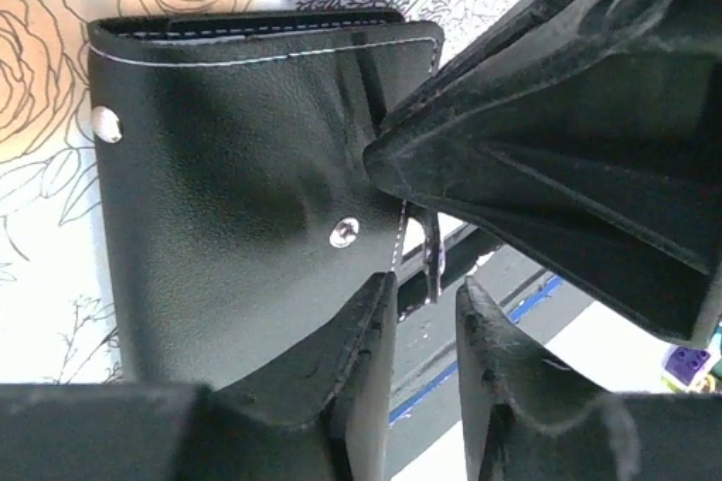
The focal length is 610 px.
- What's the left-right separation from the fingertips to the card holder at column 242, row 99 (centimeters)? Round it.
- Left by 3 cm
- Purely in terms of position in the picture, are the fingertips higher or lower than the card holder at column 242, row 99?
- Lower
